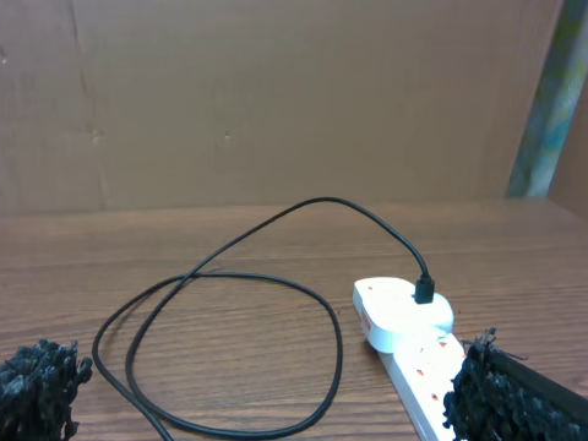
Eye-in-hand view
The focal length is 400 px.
The distance between the lens and the point at 63,312 is 38.4 cm.
The distance between the lens and the point at 459,80 is 60.8 cm.
The distance between the lens and the point at 21,268 is 45.1 cm.
The distance between the lens and the point at 266,167 is 61.7 cm.
The distance between the lens and the point at 489,279 is 46.8 cm.
The distance between the lens and the point at 472,195 is 69.4 cm.
The distance of the point at 472,195 from the point at 266,167 is about 35.7 cm.
The real-world distance between the point at 459,80 and the point at 489,279 is approximately 31.3 cm.
